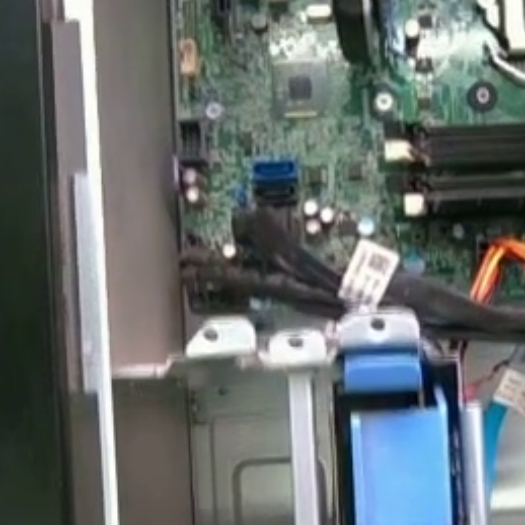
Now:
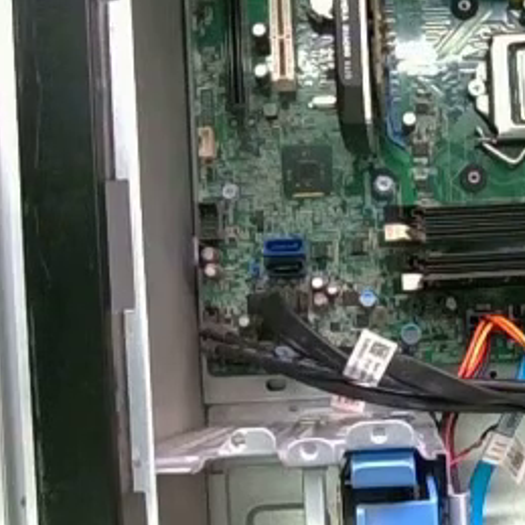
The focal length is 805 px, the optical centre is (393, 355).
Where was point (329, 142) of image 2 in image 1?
[324, 58]
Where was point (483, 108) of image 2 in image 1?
[493, 20]
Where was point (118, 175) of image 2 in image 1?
[67, 15]
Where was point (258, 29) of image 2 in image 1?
out of view
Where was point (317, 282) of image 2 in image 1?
[310, 208]
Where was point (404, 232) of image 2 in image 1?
[406, 150]
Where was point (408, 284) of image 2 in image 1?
[411, 208]
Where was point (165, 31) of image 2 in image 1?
out of view
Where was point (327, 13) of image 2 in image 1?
out of view
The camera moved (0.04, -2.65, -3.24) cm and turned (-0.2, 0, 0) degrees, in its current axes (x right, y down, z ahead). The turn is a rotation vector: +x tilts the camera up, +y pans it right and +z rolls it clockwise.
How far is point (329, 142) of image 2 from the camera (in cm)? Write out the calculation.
In image 1: (324, 58)
Lens distortion: small
With the camera's turn undone = (324, 58) rotated by (0.2, 0, 0) degrees = (324, 55)
Disparity in y = 55 - 142 = -87 px
Pixels from centre = 55 - 355 = -300 px
Depth = (focal length * move down - pixels from centre * move ahead) / disparity = (805 * (-2.65) - (-300) * (-3.24)) / (-87) = (-2133.25 - 972) / (-87) = -3105.25 / (-87) = 35.7 cm
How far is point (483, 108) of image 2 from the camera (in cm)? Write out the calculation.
In image 1: (493, 20)
Lens distortion: small
With the camera's turn undone = (493, 20) rotated by (0.2, 0, 0) degrees = (493, 17)
Disparity in y = 17 - 108 = -91 px
Pixels from centre = 17 - 355 = -338 px
Depth = (focal length * move down - pixels from centre * move ahead) / disparity = (805 * (-2.65) - (-338) * (-3.24)) / (-91) = (-2133.25 - 1095.12) / (-91) = -3228.37 / (-91) = 35.5 cm
